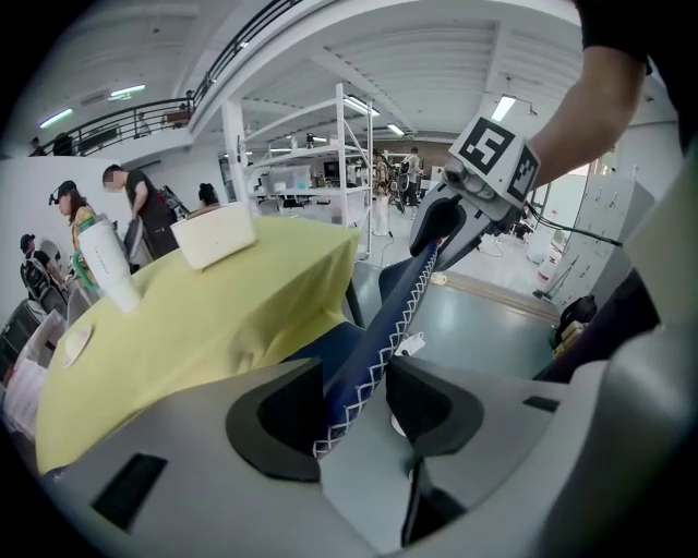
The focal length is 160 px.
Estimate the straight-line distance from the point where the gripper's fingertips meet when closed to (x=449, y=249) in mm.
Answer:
163

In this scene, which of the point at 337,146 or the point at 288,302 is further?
the point at 337,146

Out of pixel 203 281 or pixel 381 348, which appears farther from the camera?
pixel 203 281

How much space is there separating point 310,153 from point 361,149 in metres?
0.537

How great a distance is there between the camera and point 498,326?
3.534 feet

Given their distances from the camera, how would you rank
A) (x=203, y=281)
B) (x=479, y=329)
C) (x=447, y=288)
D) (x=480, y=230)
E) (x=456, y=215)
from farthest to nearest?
(x=447, y=288) > (x=479, y=329) > (x=203, y=281) > (x=456, y=215) > (x=480, y=230)

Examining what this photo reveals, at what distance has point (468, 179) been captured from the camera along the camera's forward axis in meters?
0.152

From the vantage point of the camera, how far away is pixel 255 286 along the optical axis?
0.296 m

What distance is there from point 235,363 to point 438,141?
7106mm

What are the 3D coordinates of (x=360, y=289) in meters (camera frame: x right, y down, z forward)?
(0.084, 0.122, 1.491)

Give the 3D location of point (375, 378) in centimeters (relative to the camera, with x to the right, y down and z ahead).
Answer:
(1.6, 6.9, 9.9)

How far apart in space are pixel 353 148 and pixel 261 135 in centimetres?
148.2

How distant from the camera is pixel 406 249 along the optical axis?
279.5 centimetres

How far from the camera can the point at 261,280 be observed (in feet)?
1.017

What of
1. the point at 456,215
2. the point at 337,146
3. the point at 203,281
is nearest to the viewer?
the point at 456,215

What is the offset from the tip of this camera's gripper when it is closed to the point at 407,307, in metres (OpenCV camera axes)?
(0.039, -0.027, 0.022)

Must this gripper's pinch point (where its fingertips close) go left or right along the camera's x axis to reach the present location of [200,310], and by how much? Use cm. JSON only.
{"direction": "left", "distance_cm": 28.6}

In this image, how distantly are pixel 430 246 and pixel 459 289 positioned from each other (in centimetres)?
179.0

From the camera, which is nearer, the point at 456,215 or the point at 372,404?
the point at 456,215

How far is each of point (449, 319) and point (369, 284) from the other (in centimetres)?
77.3

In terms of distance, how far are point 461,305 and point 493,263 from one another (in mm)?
1715

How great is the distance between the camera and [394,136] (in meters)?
4.782

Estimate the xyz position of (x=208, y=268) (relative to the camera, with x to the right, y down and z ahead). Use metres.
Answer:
(-0.373, -0.019, 0.353)

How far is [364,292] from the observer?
4.805ft

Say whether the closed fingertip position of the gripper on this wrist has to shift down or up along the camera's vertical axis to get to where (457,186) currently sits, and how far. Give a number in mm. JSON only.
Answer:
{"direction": "up", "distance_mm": 167}

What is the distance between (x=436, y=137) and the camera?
429.6cm

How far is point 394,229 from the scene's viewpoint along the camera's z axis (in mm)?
3585
